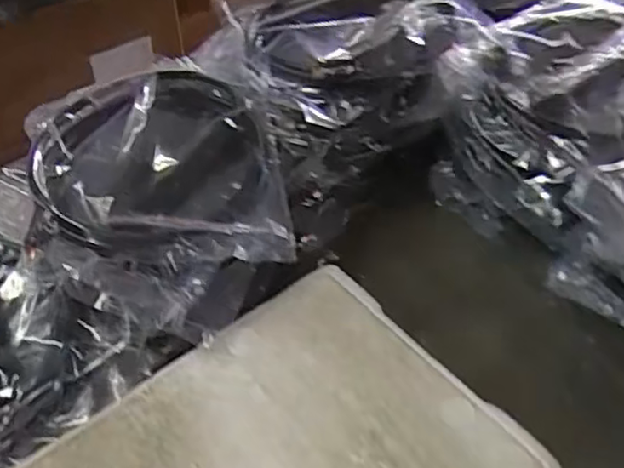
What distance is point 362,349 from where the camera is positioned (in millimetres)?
573

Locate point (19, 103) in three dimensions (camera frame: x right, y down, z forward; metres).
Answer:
(-0.611, -0.272, 1.403)

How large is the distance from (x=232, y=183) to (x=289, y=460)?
25.3 cm

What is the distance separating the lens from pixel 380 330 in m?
0.588

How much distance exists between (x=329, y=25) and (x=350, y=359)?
38.0cm

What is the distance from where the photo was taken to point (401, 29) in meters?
0.729

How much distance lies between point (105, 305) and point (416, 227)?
35.5 cm

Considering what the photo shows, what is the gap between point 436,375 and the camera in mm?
562

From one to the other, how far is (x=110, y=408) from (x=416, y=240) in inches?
14.62

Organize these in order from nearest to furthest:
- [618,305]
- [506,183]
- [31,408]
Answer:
[31,408], [618,305], [506,183]

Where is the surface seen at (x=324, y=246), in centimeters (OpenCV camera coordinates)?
(1.4, 1.4, 71.2)

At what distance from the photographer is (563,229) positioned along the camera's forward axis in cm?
67.1

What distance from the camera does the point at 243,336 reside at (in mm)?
590

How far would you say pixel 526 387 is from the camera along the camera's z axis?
0.663 meters

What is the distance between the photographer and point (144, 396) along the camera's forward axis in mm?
548

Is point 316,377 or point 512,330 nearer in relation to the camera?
point 316,377

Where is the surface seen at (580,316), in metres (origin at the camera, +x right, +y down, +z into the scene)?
(0.277, 0.086, 0.668)

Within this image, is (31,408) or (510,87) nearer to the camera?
(31,408)

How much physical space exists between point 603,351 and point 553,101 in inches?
10.34

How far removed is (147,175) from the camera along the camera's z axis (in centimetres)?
62.9

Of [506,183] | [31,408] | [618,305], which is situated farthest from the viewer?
[506,183]

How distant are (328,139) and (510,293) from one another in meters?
0.251

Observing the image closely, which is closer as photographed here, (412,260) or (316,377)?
(316,377)
